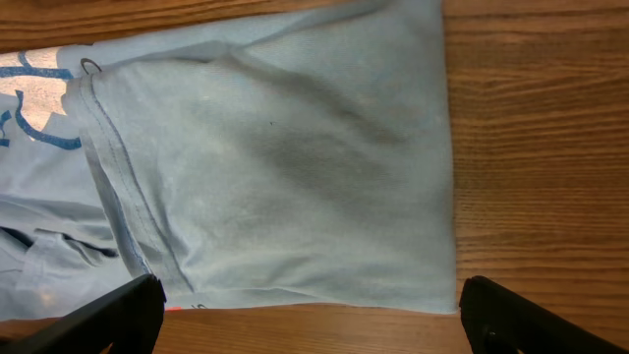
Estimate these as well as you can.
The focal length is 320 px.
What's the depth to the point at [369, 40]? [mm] 161 mm
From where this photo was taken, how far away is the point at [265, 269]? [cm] 22.9 cm
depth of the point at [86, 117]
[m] 0.211 m
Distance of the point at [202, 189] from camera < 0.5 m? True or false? true
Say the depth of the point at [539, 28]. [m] 0.143 m
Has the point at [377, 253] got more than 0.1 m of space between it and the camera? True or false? true
